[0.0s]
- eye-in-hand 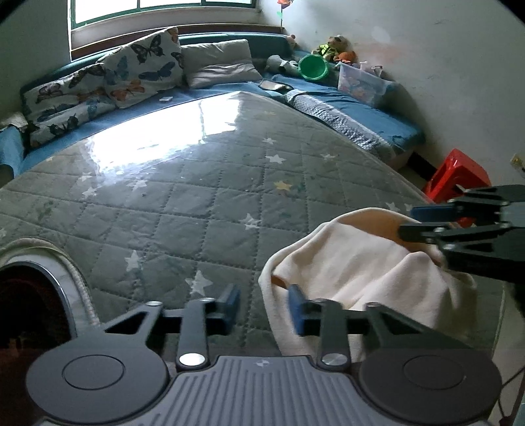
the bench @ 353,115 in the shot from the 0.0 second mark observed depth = 132.8 centimetres
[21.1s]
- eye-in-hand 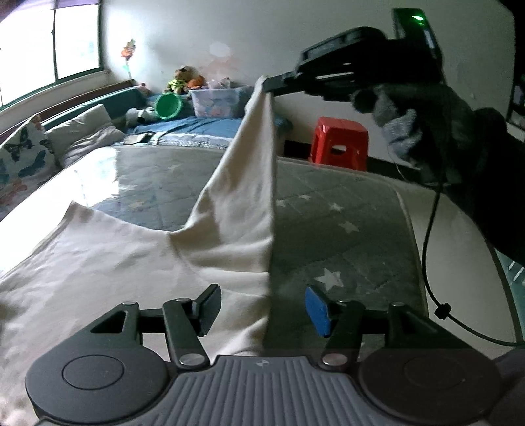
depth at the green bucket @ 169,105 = 180.4 centimetres
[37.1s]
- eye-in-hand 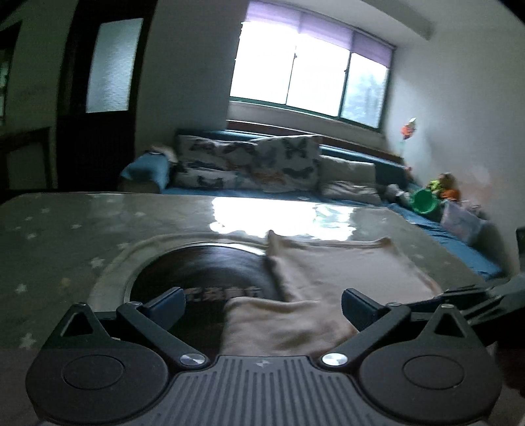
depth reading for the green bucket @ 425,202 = 193.3 centimetres
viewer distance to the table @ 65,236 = 32.6 centimetres
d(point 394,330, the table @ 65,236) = 47.1 centimetres
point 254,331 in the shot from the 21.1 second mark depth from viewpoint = 15.5 centimetres
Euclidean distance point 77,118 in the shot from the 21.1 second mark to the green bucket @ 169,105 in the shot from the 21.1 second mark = 81.5 centimetres
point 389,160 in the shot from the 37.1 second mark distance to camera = 259.4 centimetres
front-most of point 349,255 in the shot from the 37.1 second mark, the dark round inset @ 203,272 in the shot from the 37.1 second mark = the dark round inset @ 203,272 in the shot from the 37.1 second mark
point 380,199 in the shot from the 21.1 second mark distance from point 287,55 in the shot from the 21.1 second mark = 180.1 centimetres
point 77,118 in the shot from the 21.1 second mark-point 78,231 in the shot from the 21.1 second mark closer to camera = point 78,231 in the shot from the 21.1 second mark
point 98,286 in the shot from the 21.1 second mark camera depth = 18.0 centimetres
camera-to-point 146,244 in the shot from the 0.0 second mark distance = 22.7 centimetres
